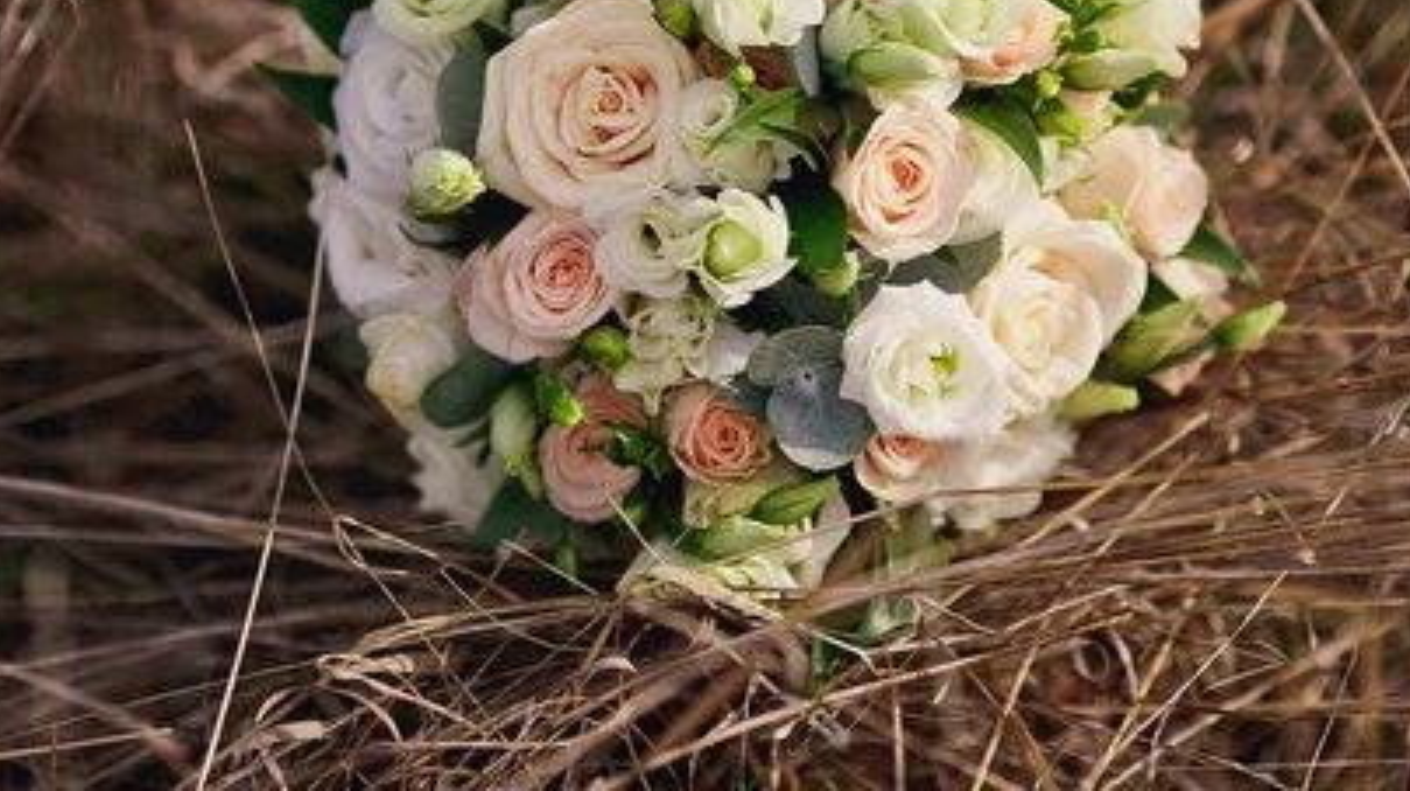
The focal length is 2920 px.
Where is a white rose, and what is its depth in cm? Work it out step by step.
Location: (586, 106)
Edges: (495, 187), (666, 33)
Apparent span = √((666 − 495)² + (187 − 33)²) = 230 px
Actual span ≈ 6.4 cm
Depth = focal length × actual span / apparent span = 2920 × 6.4 / 230 = 81.3 cm
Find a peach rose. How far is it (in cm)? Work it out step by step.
Location: (907, 180)
Edges: (883, 260), (932, 106)
Apparent span = √((932 − 883)² + (260 − 106)²) = 162 px
Actual span ≈ 4.5 cm
Depth = focal length × actual span / apparent span = 2920 × 4.5 / 162 = 81.1 cm
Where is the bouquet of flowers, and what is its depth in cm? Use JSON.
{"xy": [750, 141], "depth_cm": 81.2}
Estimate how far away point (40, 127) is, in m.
1.14
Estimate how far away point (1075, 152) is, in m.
0.86
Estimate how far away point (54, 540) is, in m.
1.02
